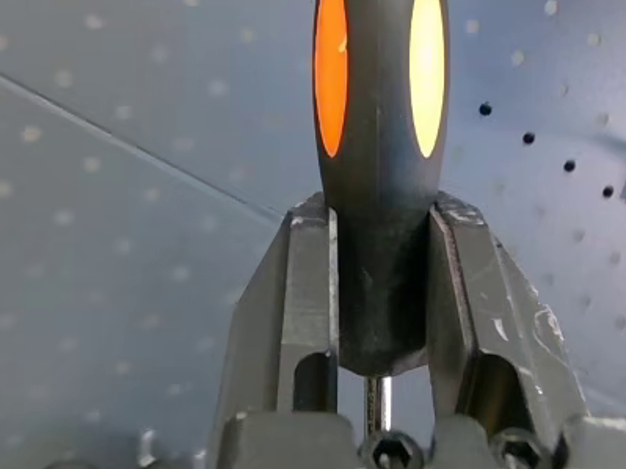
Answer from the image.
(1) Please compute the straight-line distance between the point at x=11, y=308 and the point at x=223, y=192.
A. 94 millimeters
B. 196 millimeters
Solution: A
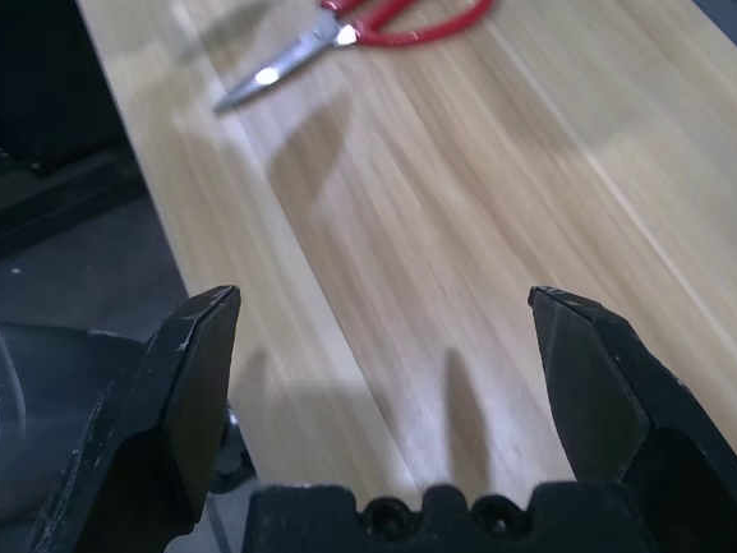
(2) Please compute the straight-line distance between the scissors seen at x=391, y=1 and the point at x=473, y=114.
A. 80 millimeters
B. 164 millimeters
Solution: A
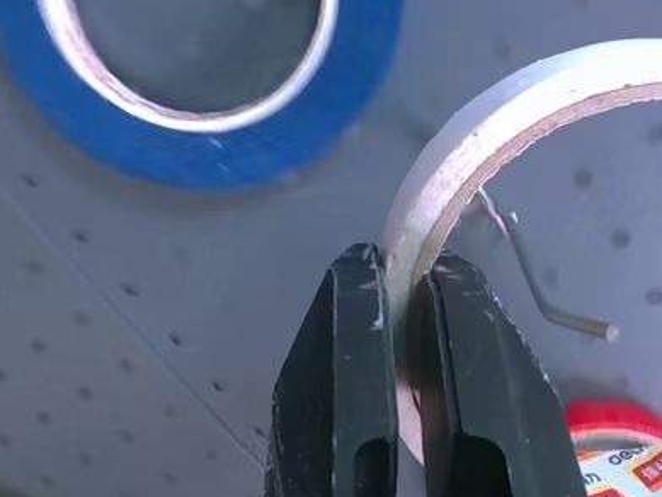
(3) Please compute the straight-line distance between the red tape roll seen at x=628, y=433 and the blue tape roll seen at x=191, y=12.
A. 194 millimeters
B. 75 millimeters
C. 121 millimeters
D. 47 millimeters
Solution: A
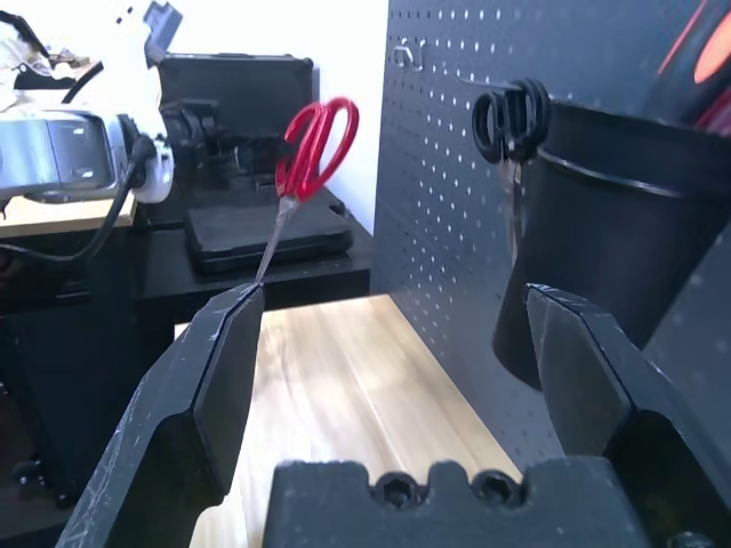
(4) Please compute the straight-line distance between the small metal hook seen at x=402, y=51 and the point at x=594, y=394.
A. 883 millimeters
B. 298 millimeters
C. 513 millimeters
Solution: C
